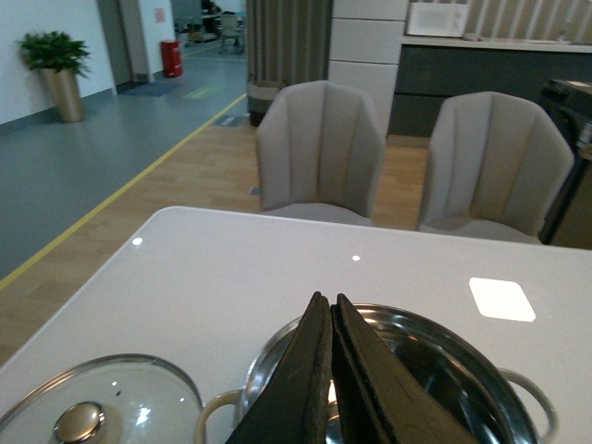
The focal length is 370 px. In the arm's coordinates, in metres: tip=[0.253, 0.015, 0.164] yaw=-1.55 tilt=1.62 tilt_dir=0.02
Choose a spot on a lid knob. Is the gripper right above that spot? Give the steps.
Lid knob: at (79, 425)
Spot straight below the gripper: below the image
Gap right in the image ~ -0.213 m
Gap up in the image ~ 0.150 m
Image right, in the arm's axes = (cos(yaw), sin(yaw)) = (cos(-1.55), sin(-1.55)) = (0.021, -1.000)
Image up, in the arm's axes = (-sin(yaw), cos(yaw)) = (1.000, 0.021)
Move = gap right * image right + gap up * image up = -0.213 * (0.021, -1.000) + 0.150 * (1.000, 0.021) = (0.146, 0.216) m
Goal = tip + move = (0.253, 0.015) + (0.146, 0.216) = (0.399, 0.231) m
Length of the move = sqrt(0.146**2 + 0.216**2) = 0.261 m
Lined up (within 0.02 m)? 0.261 >= 0.02, so no
